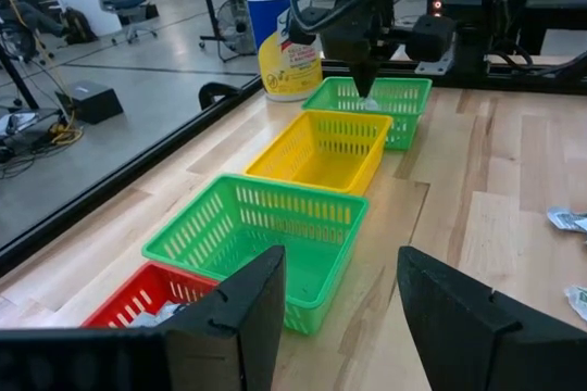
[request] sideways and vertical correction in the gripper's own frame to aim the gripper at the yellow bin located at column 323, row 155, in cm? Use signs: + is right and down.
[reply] (0.5, 4.7)
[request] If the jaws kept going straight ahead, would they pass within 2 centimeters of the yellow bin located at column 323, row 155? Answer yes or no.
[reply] No.
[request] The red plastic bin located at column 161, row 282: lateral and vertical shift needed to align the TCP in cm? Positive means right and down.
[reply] (-12.1, 9.2)
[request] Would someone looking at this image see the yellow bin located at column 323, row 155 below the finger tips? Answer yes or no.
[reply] No.
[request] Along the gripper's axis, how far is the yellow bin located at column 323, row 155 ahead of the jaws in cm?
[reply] 34.6
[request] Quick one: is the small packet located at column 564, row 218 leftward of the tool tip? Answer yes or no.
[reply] No.
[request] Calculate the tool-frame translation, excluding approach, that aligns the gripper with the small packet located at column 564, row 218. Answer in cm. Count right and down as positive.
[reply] (21.8, 6.9)
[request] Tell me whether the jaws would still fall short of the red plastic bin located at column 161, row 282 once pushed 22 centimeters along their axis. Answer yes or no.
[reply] No.
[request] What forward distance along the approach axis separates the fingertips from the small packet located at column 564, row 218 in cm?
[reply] 19.4
